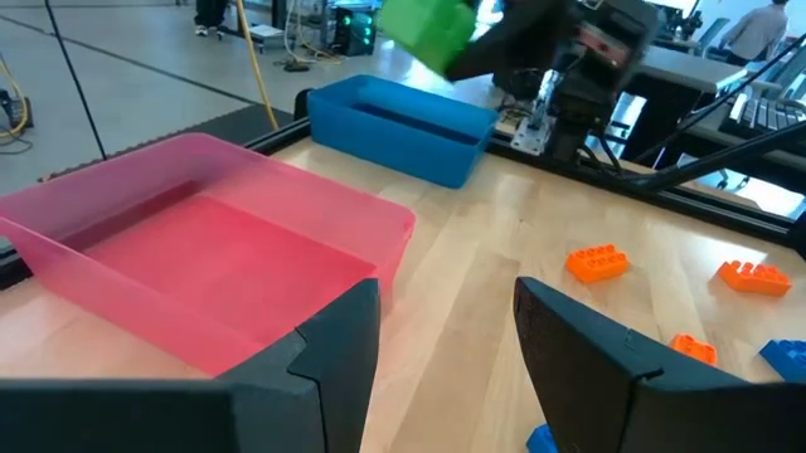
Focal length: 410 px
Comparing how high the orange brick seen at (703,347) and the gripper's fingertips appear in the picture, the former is lower.
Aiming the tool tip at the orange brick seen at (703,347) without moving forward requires 24 cm right and 16 cm down.
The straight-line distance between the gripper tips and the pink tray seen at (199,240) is 34 cm.
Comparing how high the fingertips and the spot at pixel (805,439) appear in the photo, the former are higher.
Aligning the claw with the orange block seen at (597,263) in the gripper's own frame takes 19 cm right and 13 cm down.
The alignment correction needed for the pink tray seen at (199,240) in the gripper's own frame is 21 cm left and 8 cm down.
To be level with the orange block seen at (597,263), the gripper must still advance 30 cm.
